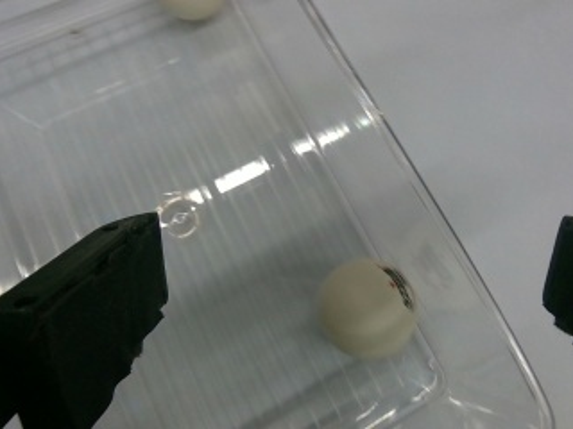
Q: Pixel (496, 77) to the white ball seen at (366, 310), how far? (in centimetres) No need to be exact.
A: ~15 cm
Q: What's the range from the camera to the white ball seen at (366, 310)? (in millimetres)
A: 161 mm from the camera.
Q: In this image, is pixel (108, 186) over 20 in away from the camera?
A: No
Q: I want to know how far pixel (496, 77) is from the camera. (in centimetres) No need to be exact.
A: Close to 20 cm.
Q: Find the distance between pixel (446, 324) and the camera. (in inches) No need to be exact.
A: That's 7 in.
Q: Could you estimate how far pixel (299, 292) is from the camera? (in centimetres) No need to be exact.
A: About 18 cm.
